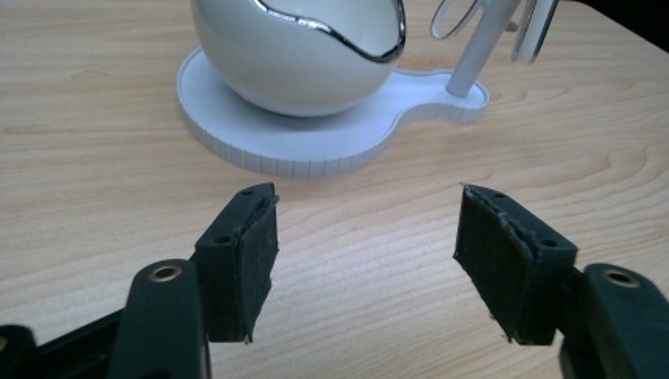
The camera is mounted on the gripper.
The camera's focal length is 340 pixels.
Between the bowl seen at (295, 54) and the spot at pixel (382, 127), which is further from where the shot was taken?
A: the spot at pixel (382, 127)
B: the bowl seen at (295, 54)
A
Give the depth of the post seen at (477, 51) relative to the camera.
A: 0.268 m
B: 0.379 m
A
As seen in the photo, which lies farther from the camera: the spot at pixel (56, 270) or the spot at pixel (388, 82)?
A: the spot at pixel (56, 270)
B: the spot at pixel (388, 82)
B
